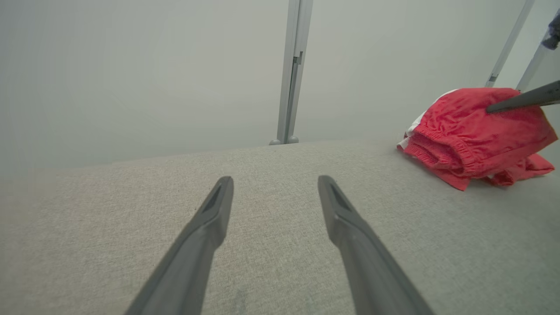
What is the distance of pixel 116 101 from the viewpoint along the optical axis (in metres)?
0.478

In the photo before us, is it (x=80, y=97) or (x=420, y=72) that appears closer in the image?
(x=80, y=97)

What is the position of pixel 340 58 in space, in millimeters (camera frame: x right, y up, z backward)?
(186, 333, -645)

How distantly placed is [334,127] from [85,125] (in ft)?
2.342

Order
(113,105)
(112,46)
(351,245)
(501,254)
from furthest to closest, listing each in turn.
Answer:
(113,105)
(112,46)
(501,254)
(351,245)

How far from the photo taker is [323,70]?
2.123 feet

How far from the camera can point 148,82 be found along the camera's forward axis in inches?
19.06

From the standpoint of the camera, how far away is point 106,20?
15.87 inches

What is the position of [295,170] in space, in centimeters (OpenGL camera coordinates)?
(2.3, -0.5, -29.7)

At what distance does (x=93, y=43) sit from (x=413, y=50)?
0.907 m

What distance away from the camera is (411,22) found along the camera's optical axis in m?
0.665

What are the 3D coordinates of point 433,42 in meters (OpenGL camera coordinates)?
(0.548, 0.446, -0.734)

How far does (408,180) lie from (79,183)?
0.425 metres

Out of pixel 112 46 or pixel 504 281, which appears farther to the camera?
pixel 112 46

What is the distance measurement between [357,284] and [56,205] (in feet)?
0.963

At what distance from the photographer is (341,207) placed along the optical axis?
0.085m

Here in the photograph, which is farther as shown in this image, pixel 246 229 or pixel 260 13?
pixel 260 13

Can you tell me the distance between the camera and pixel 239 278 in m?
0.158

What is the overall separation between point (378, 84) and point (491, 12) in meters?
0.552

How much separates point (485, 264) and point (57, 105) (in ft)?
2.448

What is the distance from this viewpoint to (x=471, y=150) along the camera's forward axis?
27.6 centimetres

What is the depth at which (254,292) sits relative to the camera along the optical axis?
0.493 ft

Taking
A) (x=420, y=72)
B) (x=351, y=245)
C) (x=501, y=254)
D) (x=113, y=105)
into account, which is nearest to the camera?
(x=351, y=245)
